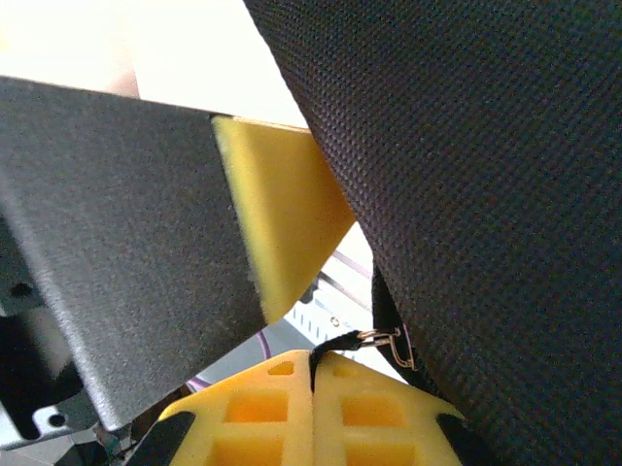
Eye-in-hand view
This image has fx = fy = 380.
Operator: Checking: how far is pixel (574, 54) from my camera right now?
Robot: 0.058 metres
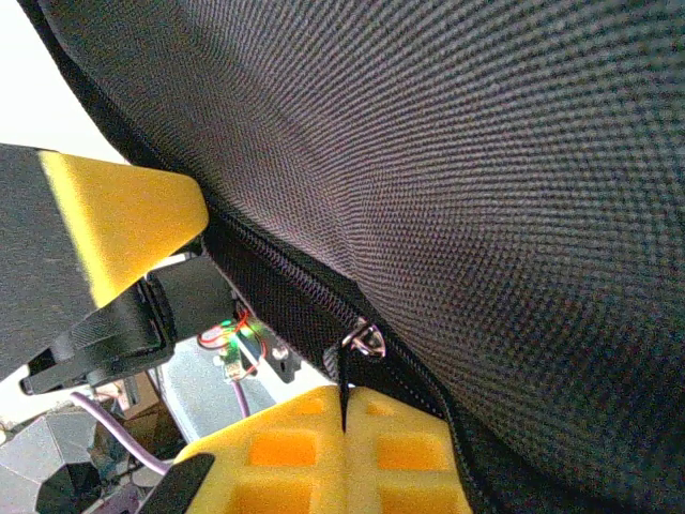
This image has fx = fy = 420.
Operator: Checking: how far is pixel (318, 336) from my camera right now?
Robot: 0.101 metres
